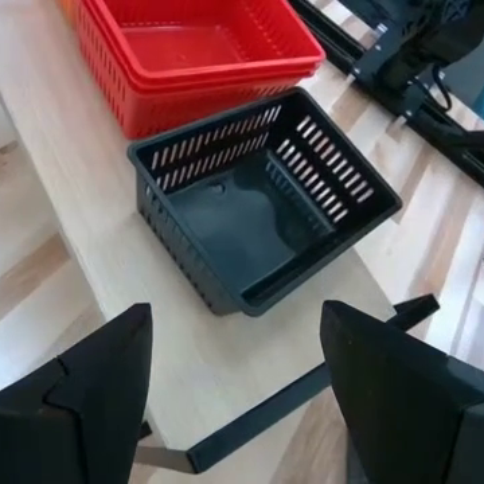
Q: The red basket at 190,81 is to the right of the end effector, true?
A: No.
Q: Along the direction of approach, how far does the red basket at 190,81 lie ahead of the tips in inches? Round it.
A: To be level with the red basket at 190,81, the gripper must still advance 7 in.
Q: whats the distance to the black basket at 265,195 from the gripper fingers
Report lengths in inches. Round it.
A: Distance from the fingertips to the black basket at 265,195: 9 in.
